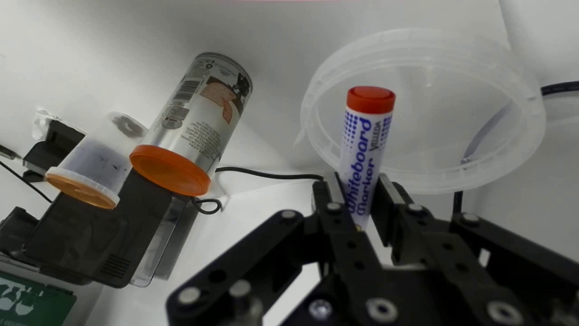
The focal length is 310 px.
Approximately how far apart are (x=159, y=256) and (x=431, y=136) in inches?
24.45

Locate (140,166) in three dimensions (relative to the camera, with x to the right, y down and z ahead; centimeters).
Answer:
(-13.7, 0.4, 29.4)

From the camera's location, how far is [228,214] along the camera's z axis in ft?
2.15

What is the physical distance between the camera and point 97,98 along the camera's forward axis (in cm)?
48.7

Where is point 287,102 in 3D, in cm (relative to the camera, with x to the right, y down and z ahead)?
(0.3, -7.0, 36.0)

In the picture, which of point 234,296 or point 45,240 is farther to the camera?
point 45,240

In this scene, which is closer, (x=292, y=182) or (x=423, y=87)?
(x=423, y=87)

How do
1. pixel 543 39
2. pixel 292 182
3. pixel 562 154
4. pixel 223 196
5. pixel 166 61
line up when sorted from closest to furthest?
pixel 543 39
pixel 562 154
pixel 166 61
pixel 292 182
pixel 223 196

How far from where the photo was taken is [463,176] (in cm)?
17.0

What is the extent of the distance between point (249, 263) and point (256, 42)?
250 mm

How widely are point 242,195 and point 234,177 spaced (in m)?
0.07

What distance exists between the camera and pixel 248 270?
0.306 ft

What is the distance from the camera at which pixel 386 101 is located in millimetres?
130

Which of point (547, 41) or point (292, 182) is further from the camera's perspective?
point (292, 182)

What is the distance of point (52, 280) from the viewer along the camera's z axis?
0.94 metres

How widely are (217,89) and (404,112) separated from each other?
190mm

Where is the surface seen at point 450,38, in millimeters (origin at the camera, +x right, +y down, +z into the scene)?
(59, -44, 110)

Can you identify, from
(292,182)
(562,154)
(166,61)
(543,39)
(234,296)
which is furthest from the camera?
(292,182)

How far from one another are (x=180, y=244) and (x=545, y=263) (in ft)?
2.41

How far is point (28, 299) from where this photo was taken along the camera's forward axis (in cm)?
88.8

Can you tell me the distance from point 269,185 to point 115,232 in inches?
13.32

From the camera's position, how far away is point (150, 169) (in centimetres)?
29.4

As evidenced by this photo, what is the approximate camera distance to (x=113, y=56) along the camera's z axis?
1.261 feet
